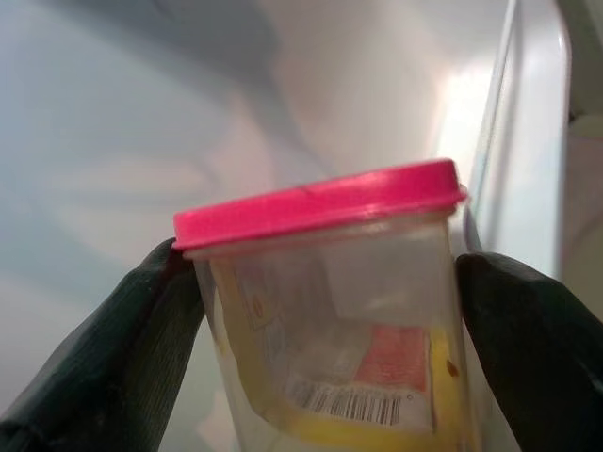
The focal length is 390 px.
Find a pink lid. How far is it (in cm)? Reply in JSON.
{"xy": [426, 187], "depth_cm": 6.7}
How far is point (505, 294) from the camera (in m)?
0.076
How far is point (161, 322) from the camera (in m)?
0.070
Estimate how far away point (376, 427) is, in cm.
9.1
